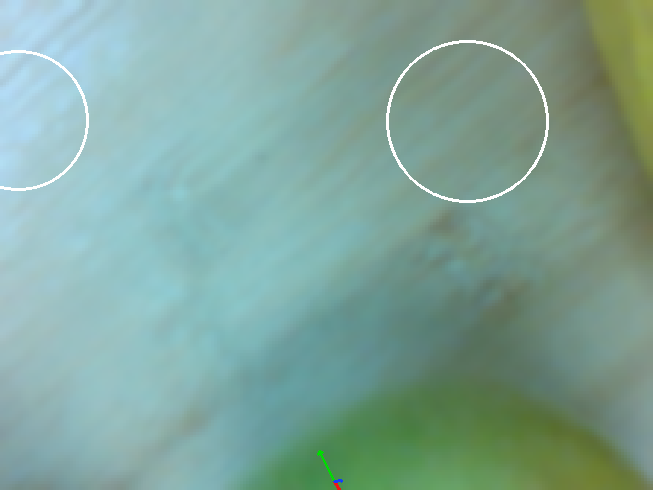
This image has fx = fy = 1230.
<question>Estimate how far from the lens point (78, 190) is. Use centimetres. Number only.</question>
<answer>21.5</answer>
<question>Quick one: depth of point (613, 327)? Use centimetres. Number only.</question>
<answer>19.2</answer>
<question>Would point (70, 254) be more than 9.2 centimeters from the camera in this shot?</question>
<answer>yes</answer>
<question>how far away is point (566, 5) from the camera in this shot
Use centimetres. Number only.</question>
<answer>19.7</answer>
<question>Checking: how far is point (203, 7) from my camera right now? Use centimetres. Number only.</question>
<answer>21.2</answer>
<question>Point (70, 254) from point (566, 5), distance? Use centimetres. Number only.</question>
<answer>9.3</answer>
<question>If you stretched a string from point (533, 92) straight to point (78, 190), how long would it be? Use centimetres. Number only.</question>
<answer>7.9</answer>
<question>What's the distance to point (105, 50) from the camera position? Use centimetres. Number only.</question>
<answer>21.6</answer>
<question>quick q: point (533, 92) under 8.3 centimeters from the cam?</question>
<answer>no</answer>
